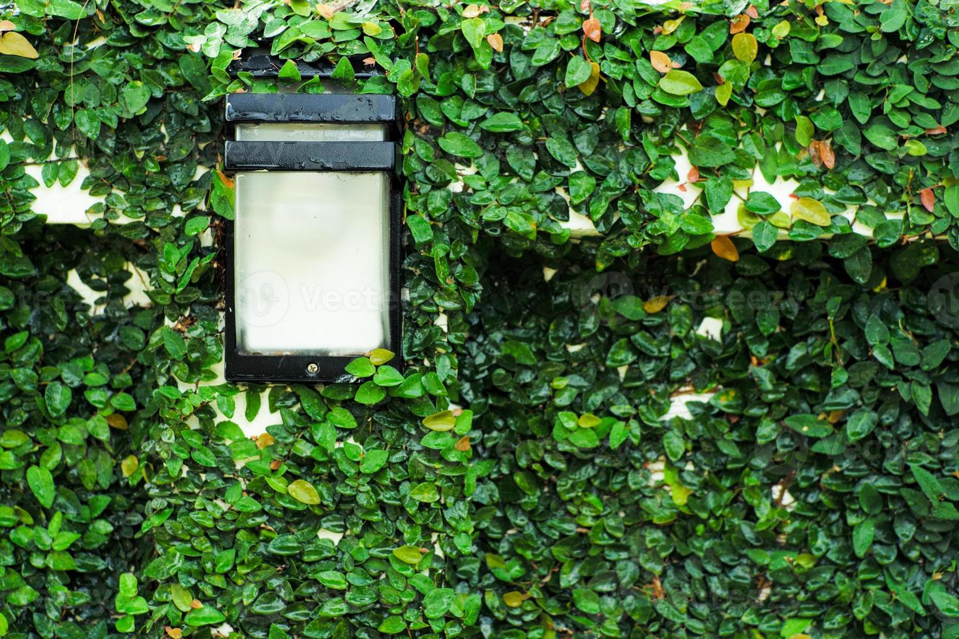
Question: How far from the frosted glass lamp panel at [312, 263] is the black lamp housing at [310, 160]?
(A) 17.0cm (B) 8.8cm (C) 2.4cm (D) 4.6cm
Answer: B

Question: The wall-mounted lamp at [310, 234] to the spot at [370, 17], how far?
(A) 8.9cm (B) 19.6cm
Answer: B

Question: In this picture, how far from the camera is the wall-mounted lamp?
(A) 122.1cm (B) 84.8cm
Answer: B

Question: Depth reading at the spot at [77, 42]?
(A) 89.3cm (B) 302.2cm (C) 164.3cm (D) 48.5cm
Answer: A

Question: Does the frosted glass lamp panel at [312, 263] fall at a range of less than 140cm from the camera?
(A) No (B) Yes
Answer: B

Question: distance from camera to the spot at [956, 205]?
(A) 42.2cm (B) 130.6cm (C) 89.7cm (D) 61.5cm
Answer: C

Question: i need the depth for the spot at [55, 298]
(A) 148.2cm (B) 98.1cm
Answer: B

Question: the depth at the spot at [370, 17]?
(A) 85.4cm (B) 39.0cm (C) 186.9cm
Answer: A

